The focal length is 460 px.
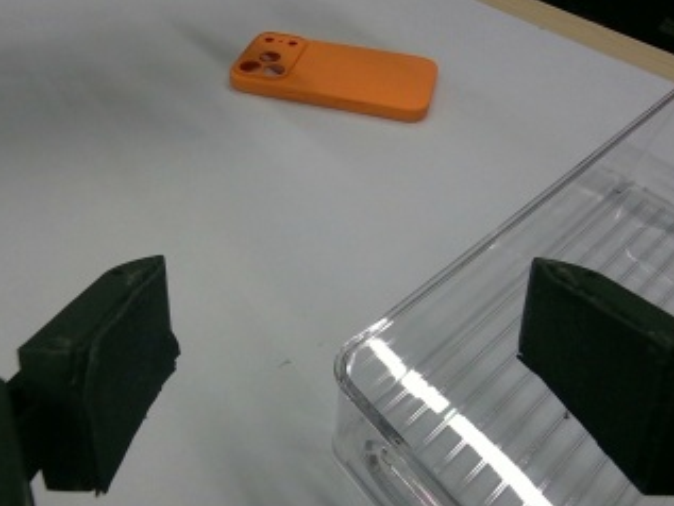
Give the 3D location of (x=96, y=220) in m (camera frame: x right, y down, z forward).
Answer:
(-0.139, -0.019, 0.258)

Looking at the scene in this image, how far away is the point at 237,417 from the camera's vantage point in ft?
0.636

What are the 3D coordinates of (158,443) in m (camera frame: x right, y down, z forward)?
(-0.074, 0.079, 0.185)

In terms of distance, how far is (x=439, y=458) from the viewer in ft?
0.615

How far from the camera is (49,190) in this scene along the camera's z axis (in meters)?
0.271

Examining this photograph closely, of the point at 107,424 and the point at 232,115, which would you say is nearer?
the point at 107,424

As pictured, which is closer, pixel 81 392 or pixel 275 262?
pixel 81 392

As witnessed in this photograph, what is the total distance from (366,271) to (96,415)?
0.189 metres

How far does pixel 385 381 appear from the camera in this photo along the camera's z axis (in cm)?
20.8

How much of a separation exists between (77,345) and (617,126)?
1.238 feet

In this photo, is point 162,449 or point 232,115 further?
point 232,115

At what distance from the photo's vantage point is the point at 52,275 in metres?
0.232

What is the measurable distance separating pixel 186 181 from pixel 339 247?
4.21 inches

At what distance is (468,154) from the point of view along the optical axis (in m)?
0.311

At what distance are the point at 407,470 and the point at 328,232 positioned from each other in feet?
0.515

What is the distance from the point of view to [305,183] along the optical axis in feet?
0.938

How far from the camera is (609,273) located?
0.827ft
